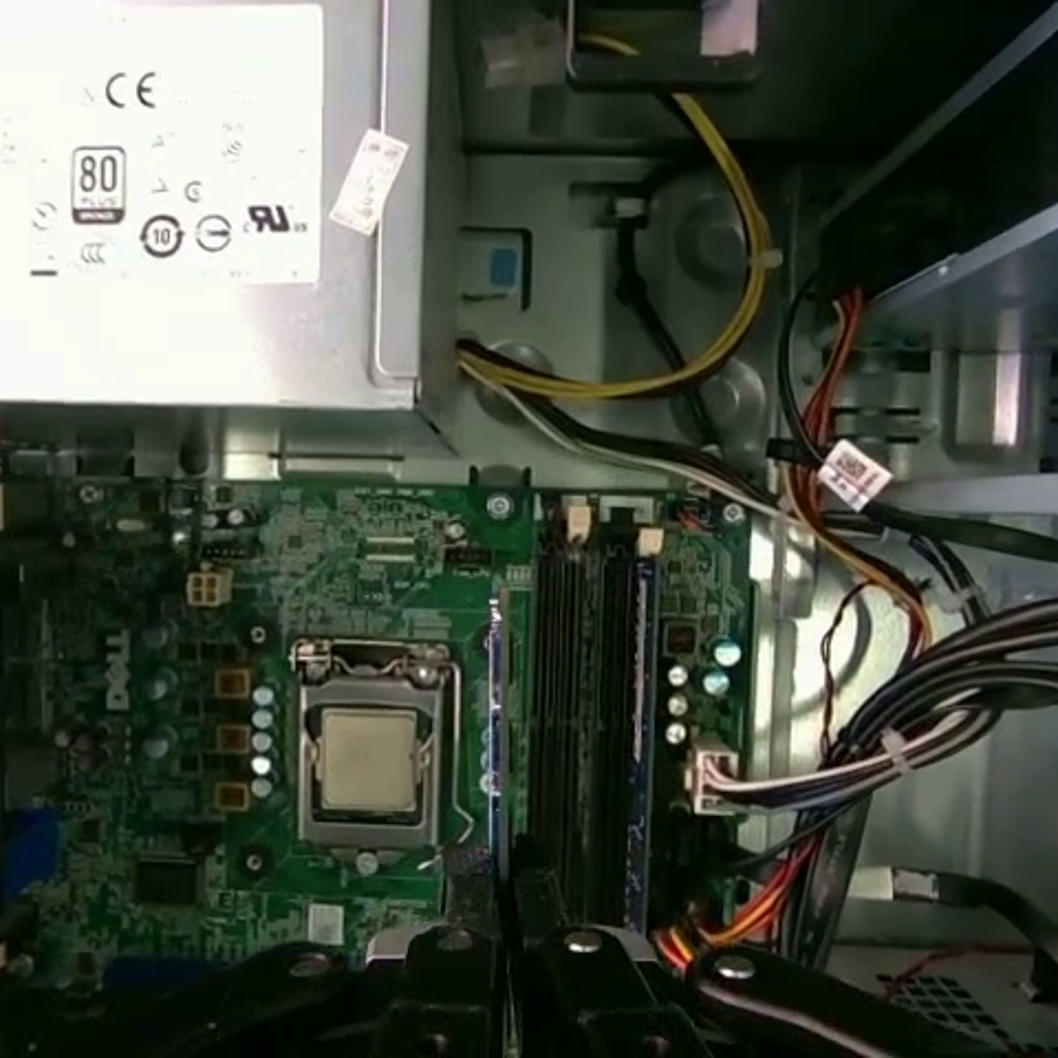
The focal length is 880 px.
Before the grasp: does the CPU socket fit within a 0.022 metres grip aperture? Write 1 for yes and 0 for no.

0

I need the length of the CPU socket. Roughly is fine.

around 0.07 metres

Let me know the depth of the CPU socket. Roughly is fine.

Roughly 0.27 metres from the viewpoint.

